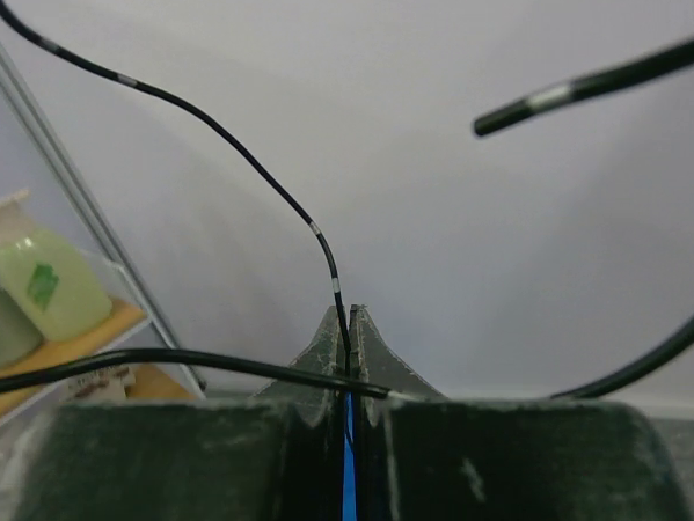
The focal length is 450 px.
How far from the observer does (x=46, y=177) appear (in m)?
0.807

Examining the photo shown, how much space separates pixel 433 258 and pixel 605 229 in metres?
0.240

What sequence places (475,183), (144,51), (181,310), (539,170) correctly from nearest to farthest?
(539,170), (475,183), (144,51), (181,310)

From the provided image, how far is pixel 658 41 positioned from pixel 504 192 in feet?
0.757

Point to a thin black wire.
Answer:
(270,178)

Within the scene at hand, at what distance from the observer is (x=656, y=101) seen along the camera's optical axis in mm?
498

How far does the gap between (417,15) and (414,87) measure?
82 millimetres

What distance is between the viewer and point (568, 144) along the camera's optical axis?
0.553 meters

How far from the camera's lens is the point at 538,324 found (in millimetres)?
712

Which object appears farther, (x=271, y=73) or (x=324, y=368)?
(x=271, y=73)

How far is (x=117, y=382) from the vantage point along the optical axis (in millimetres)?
672

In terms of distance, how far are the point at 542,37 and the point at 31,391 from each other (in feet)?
2.272

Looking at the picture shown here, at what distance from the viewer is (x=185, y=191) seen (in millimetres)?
794

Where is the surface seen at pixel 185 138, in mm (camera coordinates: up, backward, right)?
(197, -731, -259)

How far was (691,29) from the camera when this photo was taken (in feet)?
1.490

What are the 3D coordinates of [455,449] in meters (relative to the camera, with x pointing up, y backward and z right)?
(-0.013, -0.032, 0.008)

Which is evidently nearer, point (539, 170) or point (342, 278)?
point (539, 170)

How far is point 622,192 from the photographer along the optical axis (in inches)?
22.15
